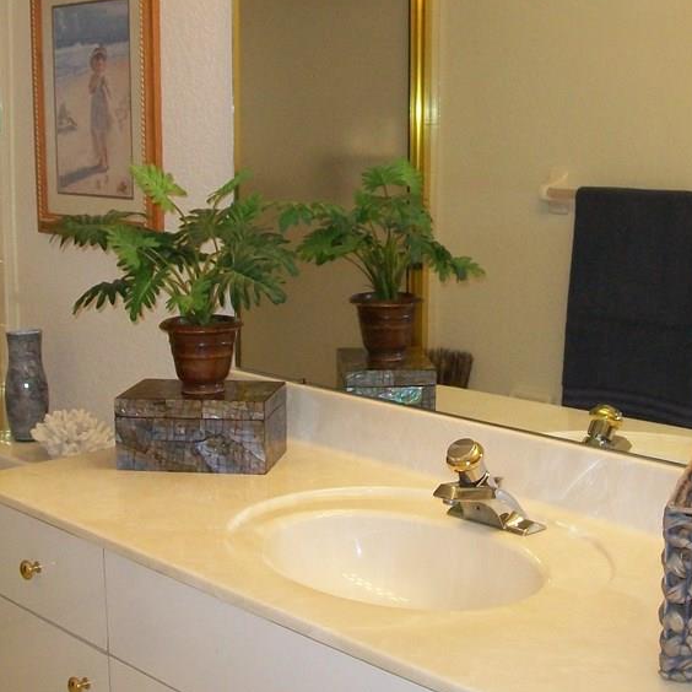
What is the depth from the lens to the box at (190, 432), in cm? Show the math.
Edge pixels: (113, 425), (287, 425)
Physical size parallel to the image plane ~ 29.6 cm
Size in pixels = 287 - 113 = 174 px
Focal length ~ 1310 px
Distance from the camera = focal length * physical size / size in pixels = 1310 * 29.6 / 174 = 222.9 cm
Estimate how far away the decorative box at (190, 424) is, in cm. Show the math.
Edge pixels: (113, 425), (287, 425)
Physical size parallel to the image plane ~ 29.6 cm
Size in pixels = 287 - 113 = 174 px
Distance from the camera = focal length * physical size / size in pixels = 1310 * 29.6 / 174 = 222.9 cm
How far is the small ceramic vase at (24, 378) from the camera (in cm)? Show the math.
Edge pixels: (27, 330), (26, 441)
Physical size parallel to the image plane ~ 24.5 cm
Size in pixels = sqrt((27 - 26)**2 + (441 - 330)**2) = 111 px
Distance from the camera = focal length * physical size / size in pixels = 1310 * 24.5 / 111 = 289.1 cm
